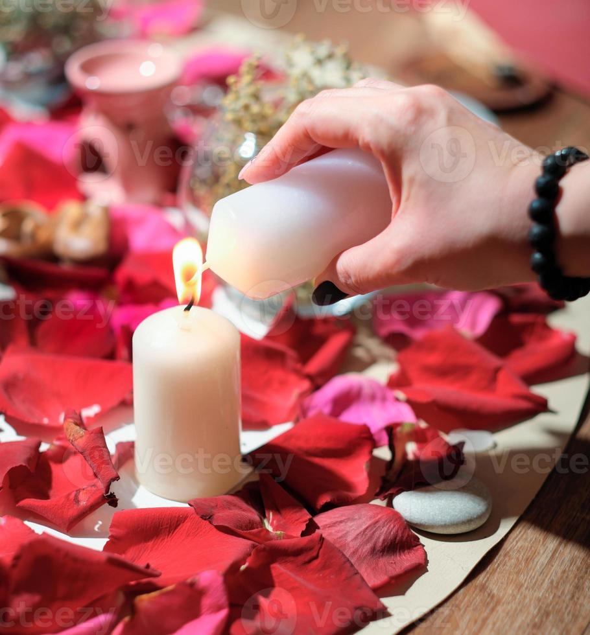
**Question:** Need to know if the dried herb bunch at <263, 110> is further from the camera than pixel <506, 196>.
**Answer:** yes

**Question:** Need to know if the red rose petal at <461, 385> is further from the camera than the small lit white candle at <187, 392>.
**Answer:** yes

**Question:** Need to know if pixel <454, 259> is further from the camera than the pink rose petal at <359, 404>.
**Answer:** no

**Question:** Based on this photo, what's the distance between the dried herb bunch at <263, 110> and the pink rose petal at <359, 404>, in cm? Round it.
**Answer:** 14 centimetres

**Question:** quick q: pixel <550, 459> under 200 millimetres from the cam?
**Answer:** no

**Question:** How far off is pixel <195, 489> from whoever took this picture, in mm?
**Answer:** 451 millimetres

